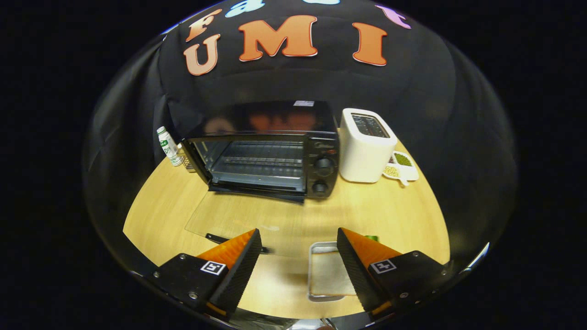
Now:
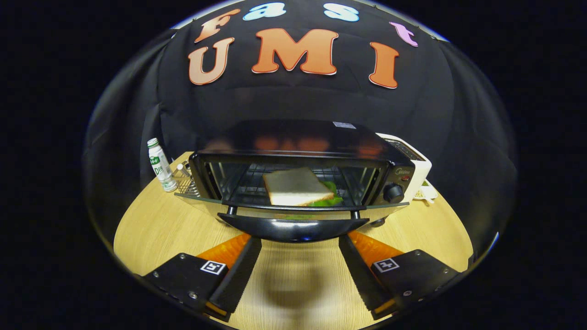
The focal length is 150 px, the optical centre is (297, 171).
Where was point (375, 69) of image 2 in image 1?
[359, 48]
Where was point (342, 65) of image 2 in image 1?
[323, 46]
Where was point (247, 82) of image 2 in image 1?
[238, 69]
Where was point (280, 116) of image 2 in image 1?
[269, 96]
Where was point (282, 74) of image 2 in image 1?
[266, 60]
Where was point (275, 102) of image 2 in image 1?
[263, 85]
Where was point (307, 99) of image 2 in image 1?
[291, 80]
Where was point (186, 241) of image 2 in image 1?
[187, 200]
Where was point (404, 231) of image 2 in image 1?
[346, 208]
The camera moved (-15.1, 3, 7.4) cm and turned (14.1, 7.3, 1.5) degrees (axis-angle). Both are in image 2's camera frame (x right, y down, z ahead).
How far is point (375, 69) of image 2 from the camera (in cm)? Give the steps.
Same point in image 1: (359, 48)
Lens distortion: too large to triangulate
Depth ≈ 44.3 cm
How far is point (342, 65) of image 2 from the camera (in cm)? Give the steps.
Same point in image 1: (323, 46)
Lens distortion: too large to triangulate
Depth ≈ 45.2 cm
